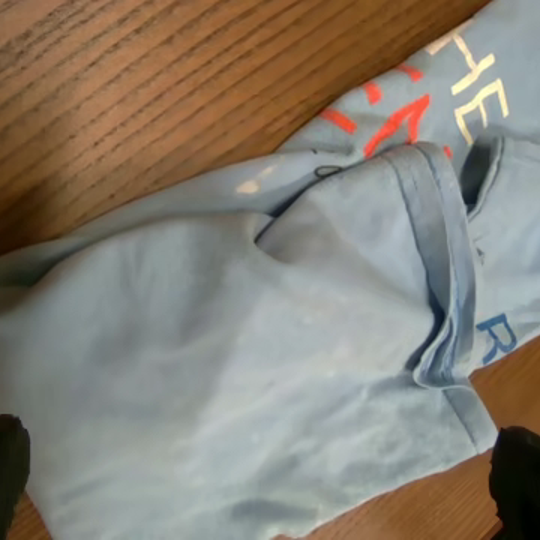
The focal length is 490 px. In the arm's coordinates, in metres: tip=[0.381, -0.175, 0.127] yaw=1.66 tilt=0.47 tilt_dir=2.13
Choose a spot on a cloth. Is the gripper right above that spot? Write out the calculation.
Cloth: at (228, 345)
Going straight down, the gripper lands at: (145, 292)
Error right in the picture ≈ 0.033 m
Error up in the picture ≈ -0.027 m
Picture right, in the arm's axes = (cos(yaw), sin(yaw)) = (cos(1.66), sin(1.66)) = (-0.089, 0.996)
Picture up, in the arm's axes = (-sin(yaw), cos(yaw)) = (-0.996, -0.089)
Move = error right × picture right + error up × picture up = 0.033 × (-0.089, 0.996) + (-0.027) × (-0.996, -0.089) = (0.024, 0.035) m
Goal = tip + move = (0.381, -0.175) + (0.024, 0.035) = (0.405, -0.140) m
Distance to move = √(0.024² + 0.035²) = 0.042 m
Lined up (within 0.02 m)? 0.042 ≥ 0.02, so no
